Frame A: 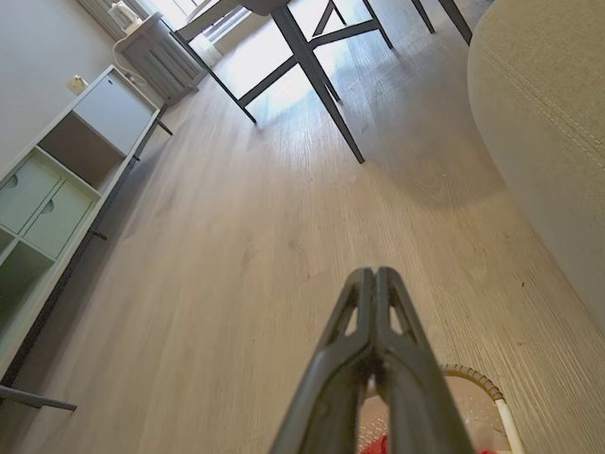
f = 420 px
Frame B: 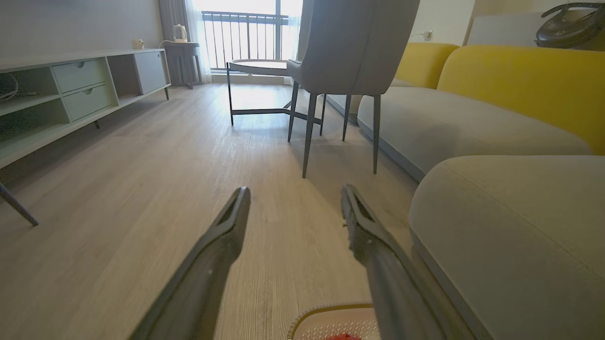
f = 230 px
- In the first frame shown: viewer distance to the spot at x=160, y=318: 133cm
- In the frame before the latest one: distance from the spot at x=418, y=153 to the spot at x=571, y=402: 65cm
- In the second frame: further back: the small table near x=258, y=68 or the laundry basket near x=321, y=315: The small table
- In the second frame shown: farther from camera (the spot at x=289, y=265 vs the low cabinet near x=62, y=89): The low cabinet near x=62, y=89
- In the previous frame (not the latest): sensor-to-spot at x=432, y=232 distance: 78cm
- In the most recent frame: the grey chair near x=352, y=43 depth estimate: 89cm
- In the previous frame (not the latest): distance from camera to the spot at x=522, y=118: 34cm
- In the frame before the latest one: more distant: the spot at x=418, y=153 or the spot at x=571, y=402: The spot at x=418, y=153
